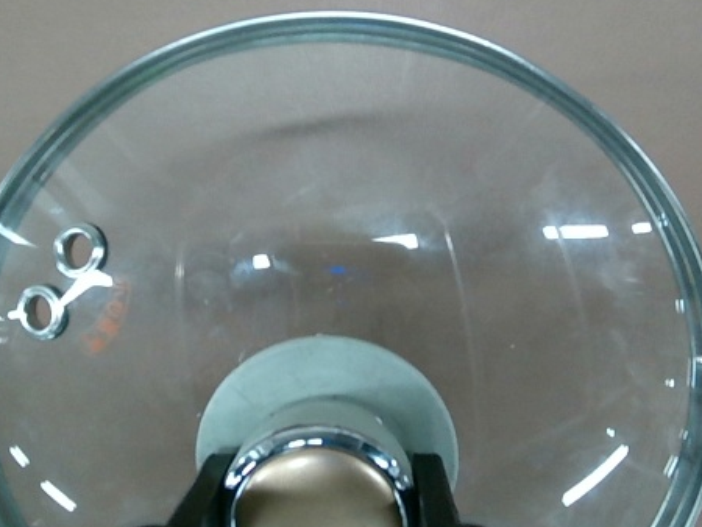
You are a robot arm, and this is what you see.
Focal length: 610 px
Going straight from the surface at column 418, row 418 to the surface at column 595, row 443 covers 12.9 centimetres.
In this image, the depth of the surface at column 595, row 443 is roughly 25.6 centimetres.
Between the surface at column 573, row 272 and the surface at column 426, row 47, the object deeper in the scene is the surface at column 573, row 272.
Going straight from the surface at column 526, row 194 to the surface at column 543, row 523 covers 14.0 centimetres.
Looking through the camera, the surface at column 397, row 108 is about 26.9 centimetres away.
